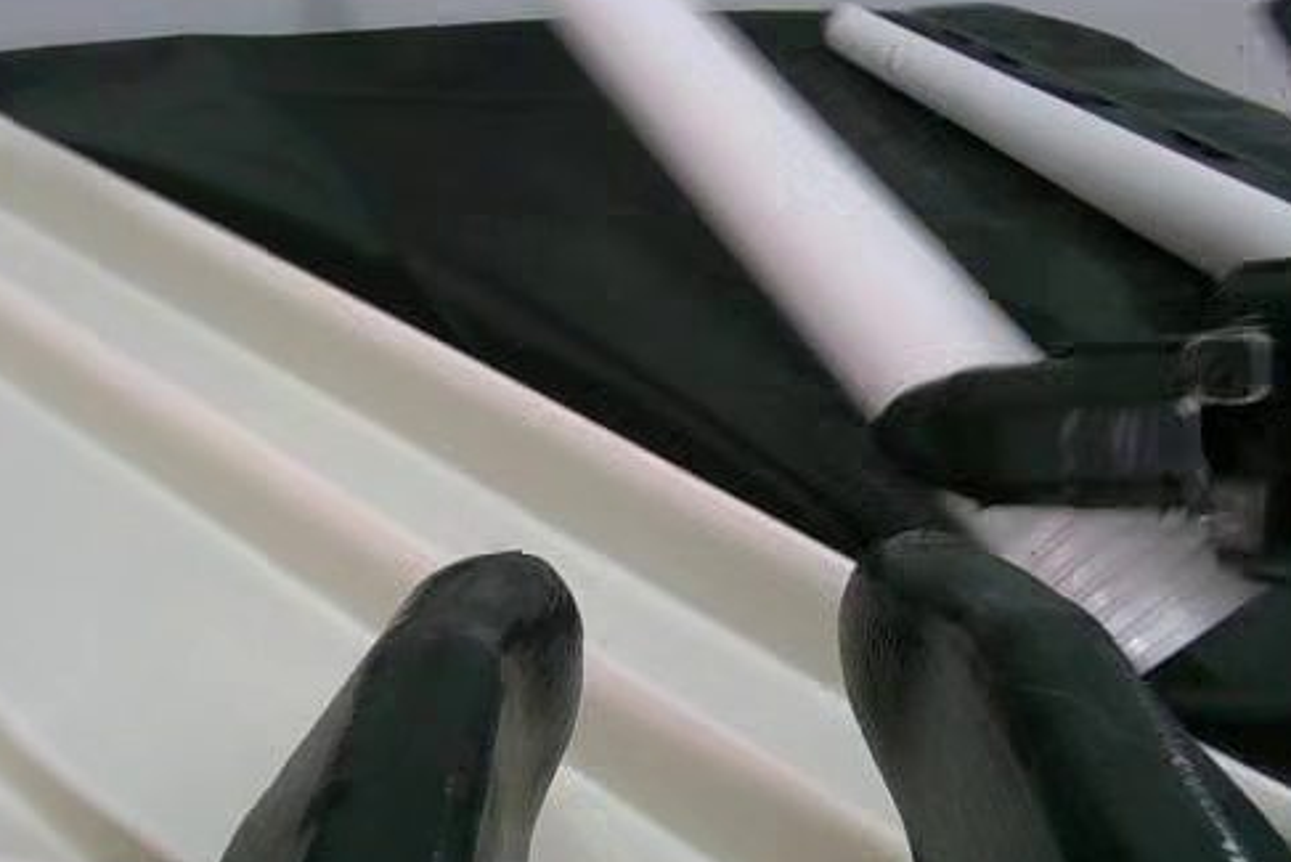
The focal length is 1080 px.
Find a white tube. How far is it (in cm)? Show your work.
Position in the image: (1210, 218)
Opposite edges: (1075, 194), (1108, 122)
Size in the image = √((1108 - 1075)² + (194 - 122)²) = 79 px
Physical size ≈ 3.0 cm
Distance = focal length · physical size / size in the image = 1080 · 3.0 / 79 = 41.0 cm
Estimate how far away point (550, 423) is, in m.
0.234
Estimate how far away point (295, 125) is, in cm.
40.0
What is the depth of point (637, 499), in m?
0.226
